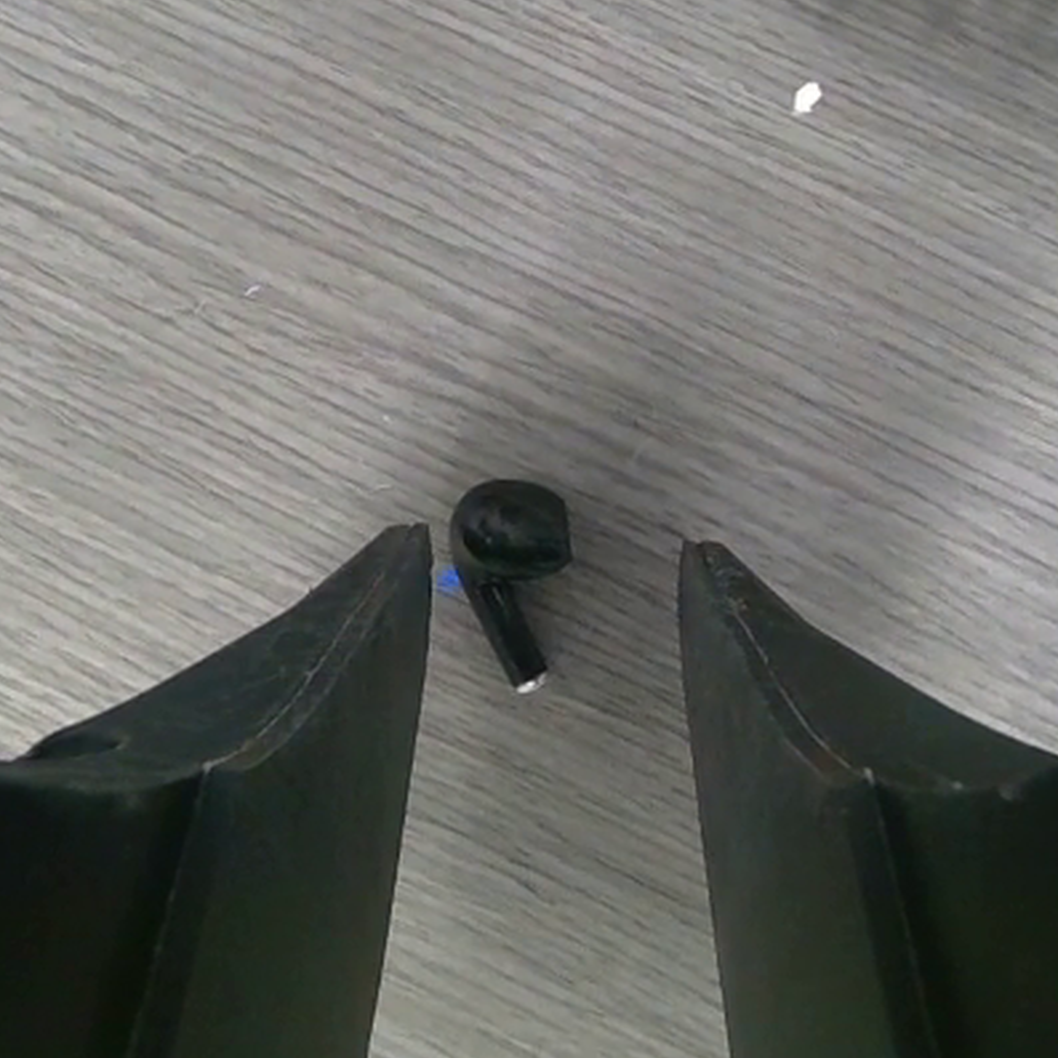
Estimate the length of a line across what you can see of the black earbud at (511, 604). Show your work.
True size: about 3.1 cm
Endpoints: (511, 481), (511, 686)
Apparent size = 686 - 481 = 205 px
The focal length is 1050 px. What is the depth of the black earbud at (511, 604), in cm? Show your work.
Depth = focal length * true size / apparent size = 1050 * 3.1 / 205 = 15.9 cm
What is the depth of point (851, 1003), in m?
0.065
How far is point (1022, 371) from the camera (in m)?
0.159
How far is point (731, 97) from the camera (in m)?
0.162
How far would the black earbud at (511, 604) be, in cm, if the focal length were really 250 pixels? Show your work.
Depth = focal length * true size / apparent size = 250 * 3.1 / 205 = 3.8 cm
